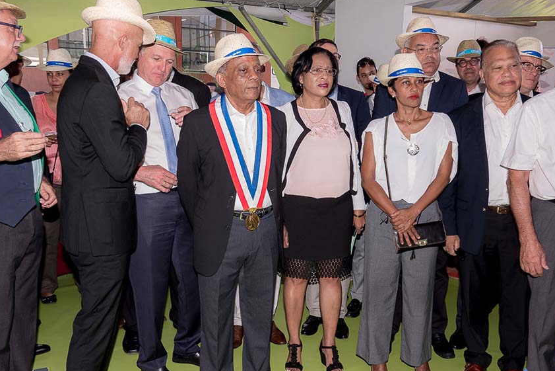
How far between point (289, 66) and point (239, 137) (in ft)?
6.97

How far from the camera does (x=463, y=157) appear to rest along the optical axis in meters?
3.07

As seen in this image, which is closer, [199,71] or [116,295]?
[116,295]

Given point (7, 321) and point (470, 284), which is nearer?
point (7, 321)

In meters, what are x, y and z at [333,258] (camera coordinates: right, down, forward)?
(0.33, 0.43, 3.07)

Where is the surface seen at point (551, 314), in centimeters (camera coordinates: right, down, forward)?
(139, 65, 261)

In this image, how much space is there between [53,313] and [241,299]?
7.31 ft

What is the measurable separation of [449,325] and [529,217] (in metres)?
1.71

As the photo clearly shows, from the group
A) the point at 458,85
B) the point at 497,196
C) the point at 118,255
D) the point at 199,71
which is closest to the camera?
the point at 118,255

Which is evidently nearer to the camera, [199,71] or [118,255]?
[118,255]

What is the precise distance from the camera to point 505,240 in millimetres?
2971

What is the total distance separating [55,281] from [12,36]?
109 inches

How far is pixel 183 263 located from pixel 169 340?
33.4 inches

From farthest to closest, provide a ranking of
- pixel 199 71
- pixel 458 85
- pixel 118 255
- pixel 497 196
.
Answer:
pixel 199 71 > pixel 458 85 > pixel 497 196 > pixel 118 255

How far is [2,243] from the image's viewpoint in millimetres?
2213

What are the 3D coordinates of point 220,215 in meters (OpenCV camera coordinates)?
(-0.28, 0.15, 2.54)

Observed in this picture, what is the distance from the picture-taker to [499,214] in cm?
298

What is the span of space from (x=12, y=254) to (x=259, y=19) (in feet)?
21.5

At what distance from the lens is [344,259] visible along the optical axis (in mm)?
3128

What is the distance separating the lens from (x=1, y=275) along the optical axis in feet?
7.35

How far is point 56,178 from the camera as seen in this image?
4.16 meters

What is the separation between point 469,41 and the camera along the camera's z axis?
4688mm

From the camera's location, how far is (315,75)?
2.96 m
